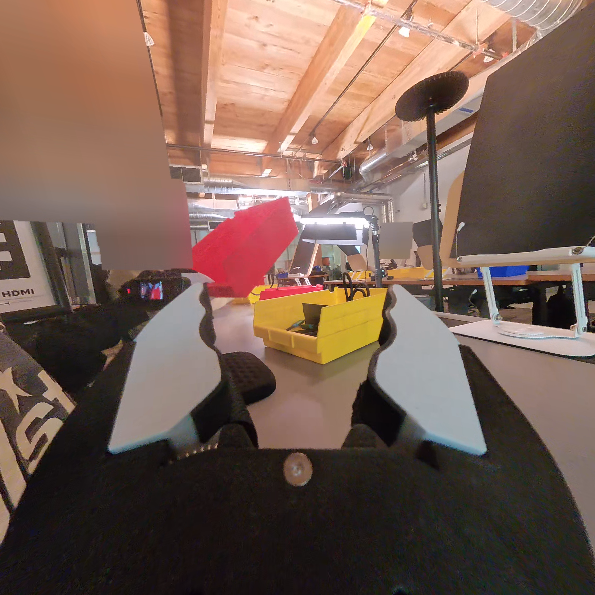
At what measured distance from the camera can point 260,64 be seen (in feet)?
9.998

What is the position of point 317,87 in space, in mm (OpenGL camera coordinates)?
(243, 2549, -3031)

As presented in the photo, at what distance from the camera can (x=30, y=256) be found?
531mm

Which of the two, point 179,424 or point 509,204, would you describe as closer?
point 179,424

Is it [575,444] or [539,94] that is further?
[539,94]

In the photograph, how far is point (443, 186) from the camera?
4962 millimetres

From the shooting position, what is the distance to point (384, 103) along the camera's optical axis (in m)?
3.692

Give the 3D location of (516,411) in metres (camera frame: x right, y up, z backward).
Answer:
(0.057, -0.030, -0.065)

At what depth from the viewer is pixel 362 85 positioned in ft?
11.679

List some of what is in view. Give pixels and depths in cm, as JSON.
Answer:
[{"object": "round disc", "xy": [433, 97], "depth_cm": 153.3}, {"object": "yellow bin", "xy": [322, 325], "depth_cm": 41.3}, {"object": "grey table", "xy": [309, 396], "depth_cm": 33.0}, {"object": "black panel", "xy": [531, 180], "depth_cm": 46.3}]

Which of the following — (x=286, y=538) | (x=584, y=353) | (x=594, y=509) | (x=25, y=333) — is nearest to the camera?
(x=286, y=538)

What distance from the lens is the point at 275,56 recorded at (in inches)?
116.55

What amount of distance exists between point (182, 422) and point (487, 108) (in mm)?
834

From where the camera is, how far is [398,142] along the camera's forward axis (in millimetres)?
3820

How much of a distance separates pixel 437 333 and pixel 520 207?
0.564 meters

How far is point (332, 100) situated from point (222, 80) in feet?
5.320

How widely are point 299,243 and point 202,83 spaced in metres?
2.876

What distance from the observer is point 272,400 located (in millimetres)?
324
